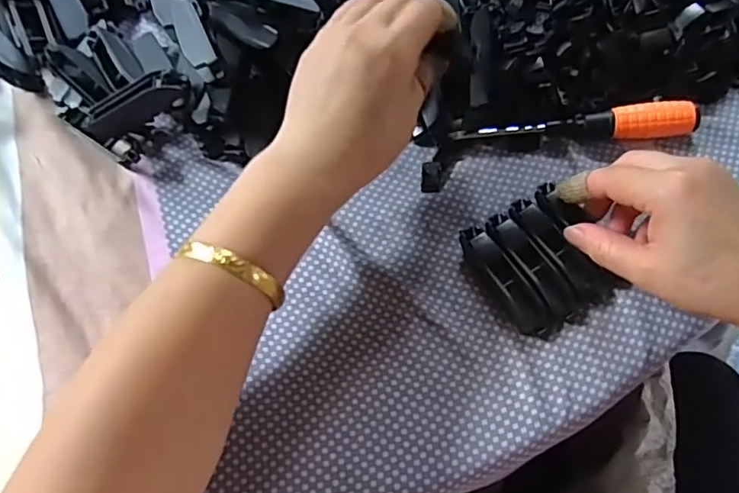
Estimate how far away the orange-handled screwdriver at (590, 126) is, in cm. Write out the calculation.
Opposite edges: (449, 134), (699, 122)
True size across the view ~ 16.2 cm
Size in pixels = sqrt((699 - 449)**2 + (134 - 122)**2) = 250 px
Focal length ~ 550 px
Distance from the camera = focal length * true size / size in pixels = 550 * 16.2 / 250 = 35.6 cm
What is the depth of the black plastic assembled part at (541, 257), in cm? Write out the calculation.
Opposite edges: (512, 203), (579, 321)
True size across the view ~ 8.1 cm
Size in pixels = sqrt((579 - 512)**2 + (321 - 203)**2) = 136 px
Distance from the camera = focal length * true size / size in pixels = 550 * 8.1 / 136 = 32.8 cm
